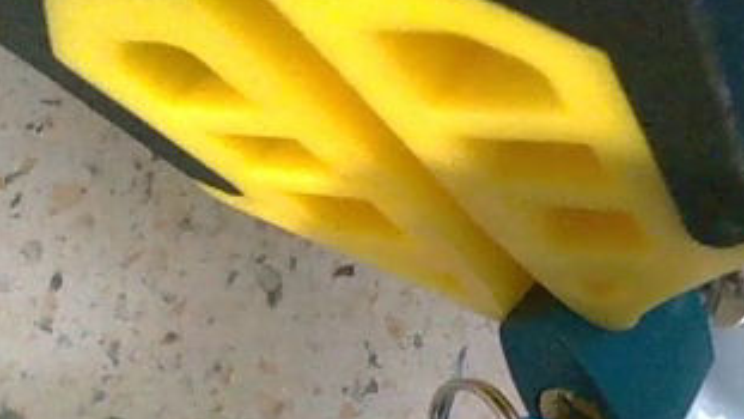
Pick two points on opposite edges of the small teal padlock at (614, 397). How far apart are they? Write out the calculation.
Real span ≈ 1.8 cm
Opposite edges: (521, 396), (693, 399)
Span in the image = sqrt((693 - 521)^2 + (399 - 396)^2) = 172 px
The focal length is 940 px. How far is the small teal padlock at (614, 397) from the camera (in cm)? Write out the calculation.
Depth = focal length * real span / span in the image = 940 * 1.8 / 172 = 9.8 cm
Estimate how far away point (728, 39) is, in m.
0.048
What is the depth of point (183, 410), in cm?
12.2
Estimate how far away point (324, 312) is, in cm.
13.7
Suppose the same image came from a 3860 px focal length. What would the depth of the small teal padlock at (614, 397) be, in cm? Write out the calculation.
Depth = focal length * real span / span in the image = 3860 * 1.8 / 172 = 40.4 cm
